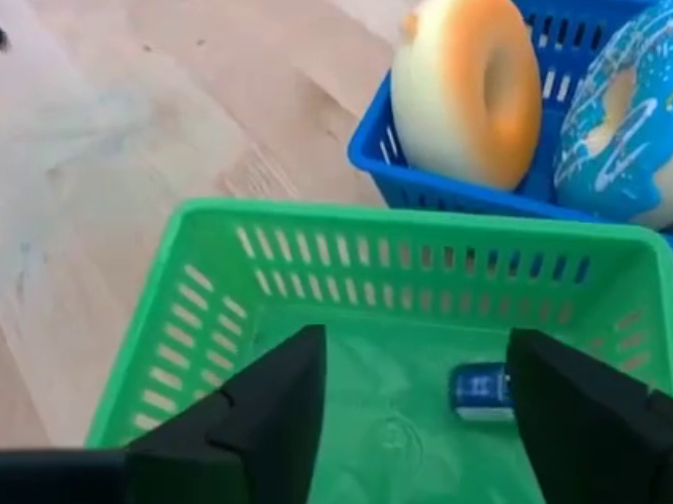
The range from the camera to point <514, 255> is 16 cm.
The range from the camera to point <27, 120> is 30 cm.
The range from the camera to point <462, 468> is 17 cm.
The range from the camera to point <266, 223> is 17 cm.
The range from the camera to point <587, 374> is 8 cm.
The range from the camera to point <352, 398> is 19 cm.
